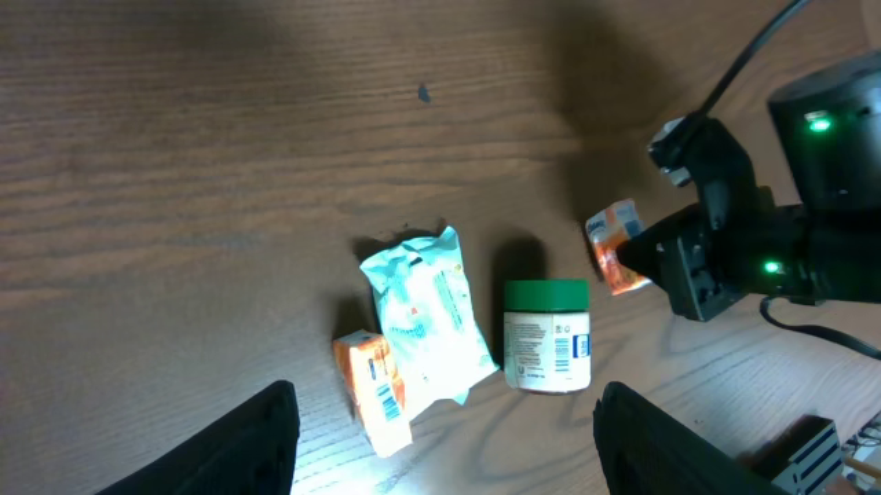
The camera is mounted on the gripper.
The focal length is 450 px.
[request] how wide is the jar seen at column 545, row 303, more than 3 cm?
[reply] yep
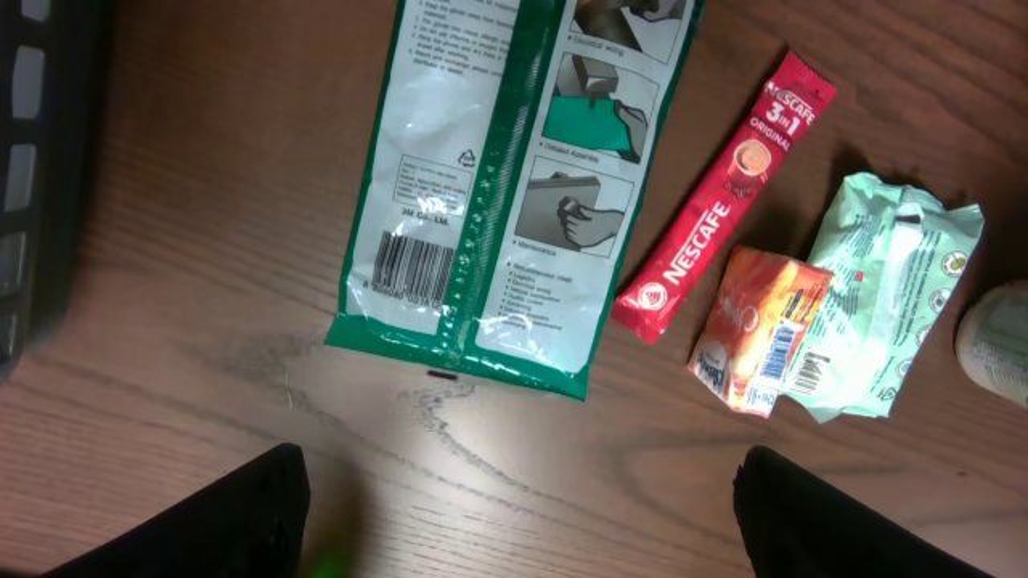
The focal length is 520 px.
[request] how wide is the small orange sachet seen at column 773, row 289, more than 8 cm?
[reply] nope
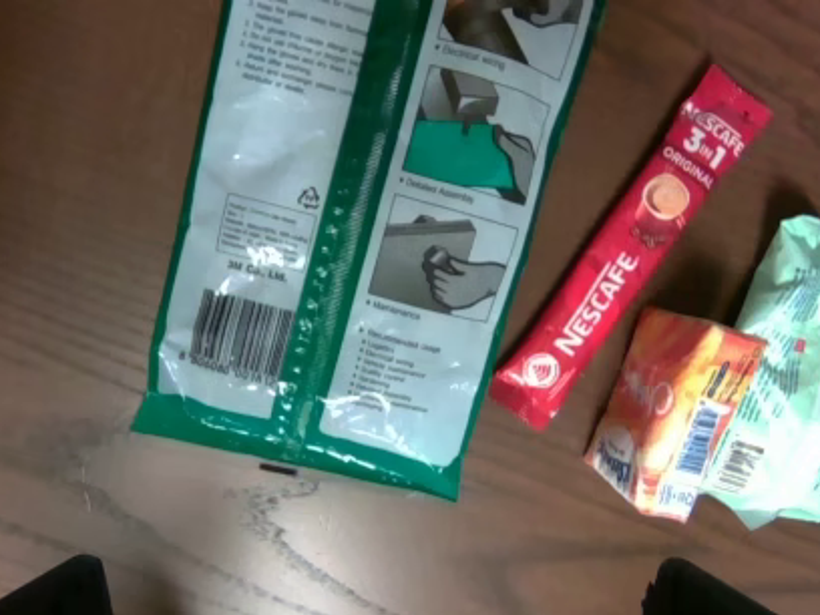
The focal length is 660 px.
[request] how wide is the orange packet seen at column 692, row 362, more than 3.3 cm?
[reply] yep
